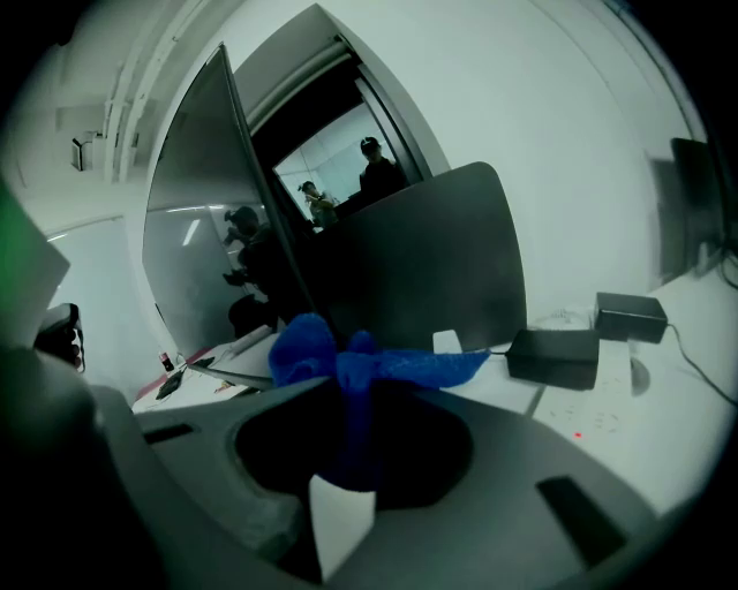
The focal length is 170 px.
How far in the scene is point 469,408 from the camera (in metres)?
0.053

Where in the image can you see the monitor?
[219, 229]

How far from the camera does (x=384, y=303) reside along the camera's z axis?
0.842 ft

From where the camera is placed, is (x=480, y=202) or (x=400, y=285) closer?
(x=480, y=202)

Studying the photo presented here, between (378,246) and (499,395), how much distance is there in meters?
0.238

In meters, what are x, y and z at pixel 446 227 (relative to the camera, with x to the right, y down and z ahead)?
(0.106, -0.079, 0.192)

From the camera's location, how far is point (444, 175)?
0.558 feet

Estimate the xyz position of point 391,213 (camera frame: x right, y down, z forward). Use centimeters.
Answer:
(4.0, -10.1, 21.0)

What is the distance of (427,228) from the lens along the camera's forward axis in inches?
7.92

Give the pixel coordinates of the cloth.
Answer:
[347, 358]

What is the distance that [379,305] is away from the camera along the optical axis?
260mm

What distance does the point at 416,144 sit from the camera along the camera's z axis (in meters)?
0.403

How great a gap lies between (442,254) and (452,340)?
0.405ft

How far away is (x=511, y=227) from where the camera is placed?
16.1 centimetres

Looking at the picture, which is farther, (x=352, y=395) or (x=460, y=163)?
(x=460, y=163)

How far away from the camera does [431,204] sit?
189mm

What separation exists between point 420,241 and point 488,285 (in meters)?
0.105

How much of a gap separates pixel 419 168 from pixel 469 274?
41.8cm
